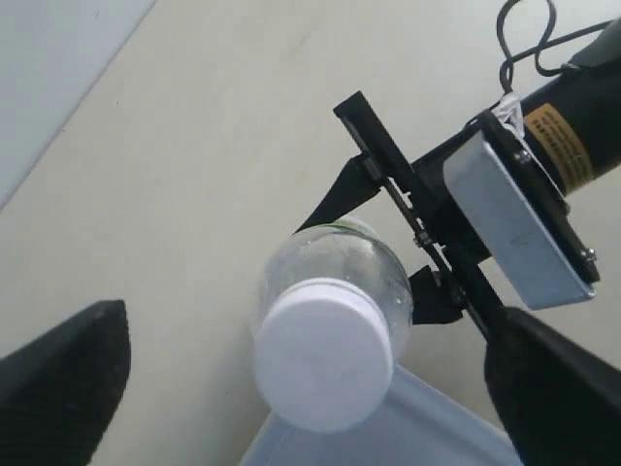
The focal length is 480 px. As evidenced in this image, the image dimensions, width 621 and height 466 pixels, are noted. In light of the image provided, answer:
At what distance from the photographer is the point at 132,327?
13.70 inches

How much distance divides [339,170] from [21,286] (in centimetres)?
25.5

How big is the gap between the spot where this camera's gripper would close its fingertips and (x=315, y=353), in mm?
9

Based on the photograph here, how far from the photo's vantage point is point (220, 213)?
36.3 cm

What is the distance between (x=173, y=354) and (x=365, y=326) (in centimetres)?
25.1

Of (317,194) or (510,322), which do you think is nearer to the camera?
(510,322)

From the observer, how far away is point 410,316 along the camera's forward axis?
0.594 feet

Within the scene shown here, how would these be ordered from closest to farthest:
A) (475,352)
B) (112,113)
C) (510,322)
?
(510,322), (475,352), (112,113)

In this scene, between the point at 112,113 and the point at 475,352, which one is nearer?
the point at 475,352

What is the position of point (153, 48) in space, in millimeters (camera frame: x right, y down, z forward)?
(-129, -137, 402)

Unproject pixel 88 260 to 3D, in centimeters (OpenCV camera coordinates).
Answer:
(-16.6, 3.7, 36.3)

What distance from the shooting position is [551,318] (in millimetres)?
326

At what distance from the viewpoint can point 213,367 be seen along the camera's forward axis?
336mm

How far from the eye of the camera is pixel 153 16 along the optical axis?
0.409m

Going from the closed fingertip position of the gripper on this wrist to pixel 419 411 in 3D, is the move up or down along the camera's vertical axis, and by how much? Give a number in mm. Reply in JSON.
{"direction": "down", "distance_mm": 100}

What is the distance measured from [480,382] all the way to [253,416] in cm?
15.4

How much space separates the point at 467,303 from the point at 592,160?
0.087 m

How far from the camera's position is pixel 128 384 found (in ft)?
1.109

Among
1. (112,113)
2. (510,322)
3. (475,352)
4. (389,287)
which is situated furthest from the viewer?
(112,113)

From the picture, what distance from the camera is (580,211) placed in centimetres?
34.2

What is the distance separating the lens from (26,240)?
0.372 meters

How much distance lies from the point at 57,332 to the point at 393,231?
0.276m

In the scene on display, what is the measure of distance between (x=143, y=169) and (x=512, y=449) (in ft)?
1.074

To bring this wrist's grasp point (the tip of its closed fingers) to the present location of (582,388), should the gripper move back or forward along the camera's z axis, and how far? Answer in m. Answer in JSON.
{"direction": "back", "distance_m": 0.036}

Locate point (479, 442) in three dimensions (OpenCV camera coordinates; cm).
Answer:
(11.1, 14.9, 31.2)

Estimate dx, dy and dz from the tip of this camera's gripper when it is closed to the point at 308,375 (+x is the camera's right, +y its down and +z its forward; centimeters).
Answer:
(-0.2, 1.2, 0.8)
